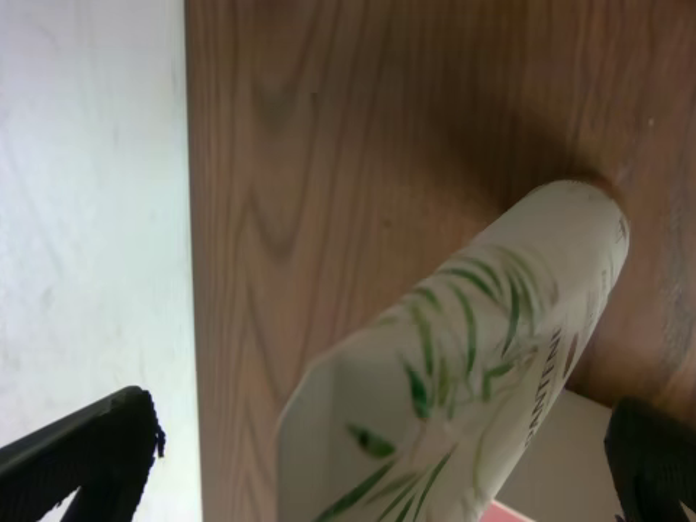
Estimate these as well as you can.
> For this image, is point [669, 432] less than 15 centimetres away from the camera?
yes
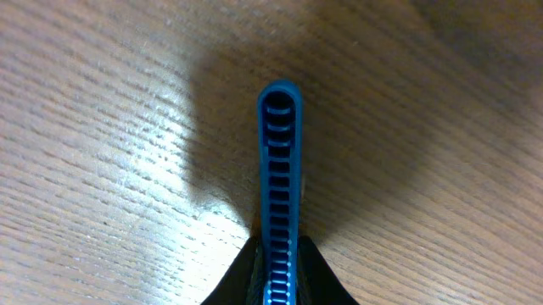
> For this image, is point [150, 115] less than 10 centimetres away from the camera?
yes
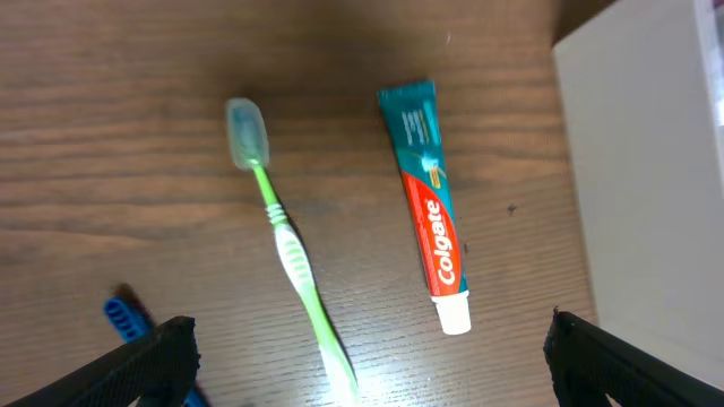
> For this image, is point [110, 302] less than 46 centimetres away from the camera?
yes
